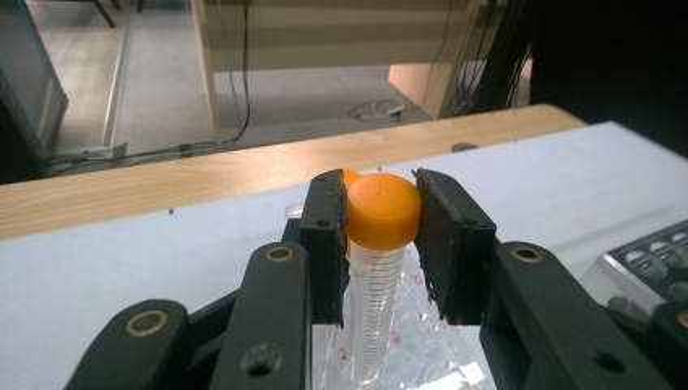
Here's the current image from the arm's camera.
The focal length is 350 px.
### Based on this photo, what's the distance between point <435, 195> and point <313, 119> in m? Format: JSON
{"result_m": 1.78}

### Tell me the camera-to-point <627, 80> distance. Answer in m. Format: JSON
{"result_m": 1.03}

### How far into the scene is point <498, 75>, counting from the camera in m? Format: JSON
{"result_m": 1.38}

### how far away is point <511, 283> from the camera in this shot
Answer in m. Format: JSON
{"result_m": 0.06}

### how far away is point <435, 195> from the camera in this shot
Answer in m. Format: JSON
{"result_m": 0.09}

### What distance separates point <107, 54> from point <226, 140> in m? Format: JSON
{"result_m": 1.32}

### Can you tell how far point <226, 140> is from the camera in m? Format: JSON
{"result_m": 1.59}

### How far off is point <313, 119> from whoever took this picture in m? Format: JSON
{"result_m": 1.82}

